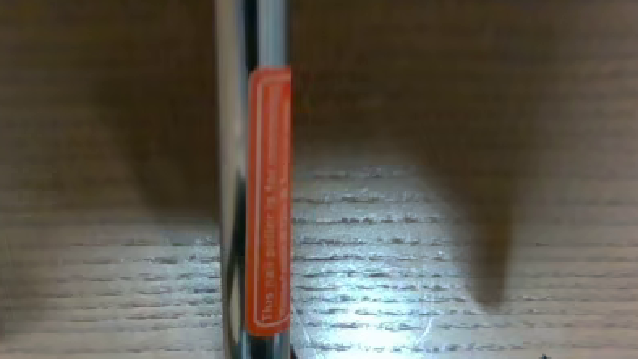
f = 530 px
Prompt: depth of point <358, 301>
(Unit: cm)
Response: 10.7cm

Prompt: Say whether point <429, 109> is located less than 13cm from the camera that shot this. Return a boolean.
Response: True

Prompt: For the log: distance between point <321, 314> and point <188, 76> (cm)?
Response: 5.4cm

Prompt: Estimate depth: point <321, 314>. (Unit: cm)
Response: 10.8cm

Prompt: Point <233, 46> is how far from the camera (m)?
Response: 0.063m

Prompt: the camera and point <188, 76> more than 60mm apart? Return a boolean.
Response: True

